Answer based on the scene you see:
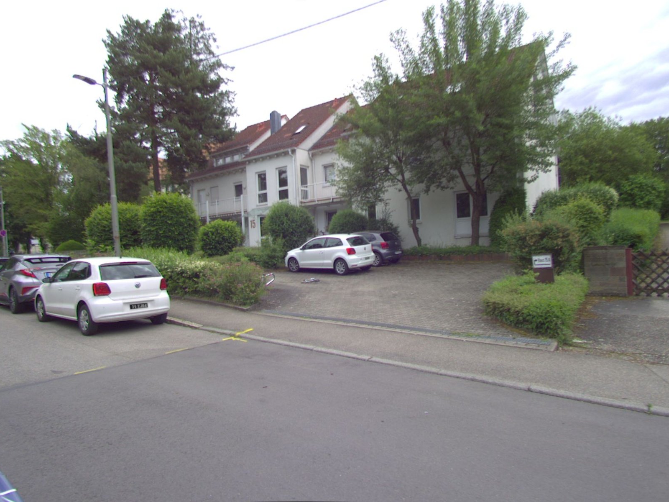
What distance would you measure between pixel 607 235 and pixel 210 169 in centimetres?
2697

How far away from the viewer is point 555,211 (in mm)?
10333

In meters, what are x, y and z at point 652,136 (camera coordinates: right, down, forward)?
(27.47, -9.66, 38.32)

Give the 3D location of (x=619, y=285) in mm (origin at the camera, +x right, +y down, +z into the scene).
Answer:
(4315, 504, 6693)

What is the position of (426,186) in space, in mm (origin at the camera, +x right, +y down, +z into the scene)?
(4403, -3010, 20513)

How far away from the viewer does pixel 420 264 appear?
33.3 ft

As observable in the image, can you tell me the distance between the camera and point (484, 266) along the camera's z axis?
8770mm

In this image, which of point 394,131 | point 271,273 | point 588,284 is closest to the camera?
point 588,284

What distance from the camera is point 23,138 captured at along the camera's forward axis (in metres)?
46.9

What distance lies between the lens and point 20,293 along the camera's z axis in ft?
25.1

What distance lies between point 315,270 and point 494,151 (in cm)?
1094

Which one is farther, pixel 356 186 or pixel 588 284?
pixel 356 186

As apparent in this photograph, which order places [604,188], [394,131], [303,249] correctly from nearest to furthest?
1. [604,188]
2. [303,249]
3. [394,131]

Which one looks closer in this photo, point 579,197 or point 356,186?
point 579,197

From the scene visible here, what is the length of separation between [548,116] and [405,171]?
5.72m

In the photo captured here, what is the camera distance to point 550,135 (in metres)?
15.3

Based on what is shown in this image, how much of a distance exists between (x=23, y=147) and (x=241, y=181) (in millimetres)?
39845

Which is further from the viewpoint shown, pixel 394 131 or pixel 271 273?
pixel 394 131

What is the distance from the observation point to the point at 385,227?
1717 centimetres

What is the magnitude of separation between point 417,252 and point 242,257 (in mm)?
5288

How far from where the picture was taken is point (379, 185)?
2180 centimetres

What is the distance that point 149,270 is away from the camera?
803 cm

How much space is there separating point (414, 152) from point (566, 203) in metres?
7.65
